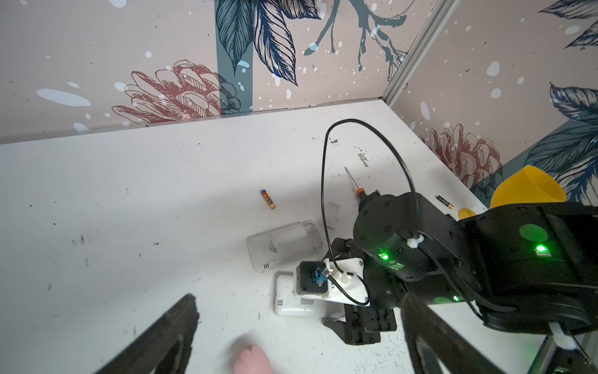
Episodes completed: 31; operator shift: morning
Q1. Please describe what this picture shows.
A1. A black robotic arm with glowing green lights reaches over a marked white tabletop holding several small objects, beside walls decorated with a floral and leaf pattern.

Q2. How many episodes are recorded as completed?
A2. 31 episodes

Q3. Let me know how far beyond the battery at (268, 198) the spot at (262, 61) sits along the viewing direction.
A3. About 10.0 cm.

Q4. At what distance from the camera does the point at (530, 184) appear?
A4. About 42.3 cm.

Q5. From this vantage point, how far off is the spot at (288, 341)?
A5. About 30.5 cm.

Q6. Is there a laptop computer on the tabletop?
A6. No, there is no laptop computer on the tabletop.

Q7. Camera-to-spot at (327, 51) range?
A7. About 59.0 cm.

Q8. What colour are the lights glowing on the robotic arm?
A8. Bright green

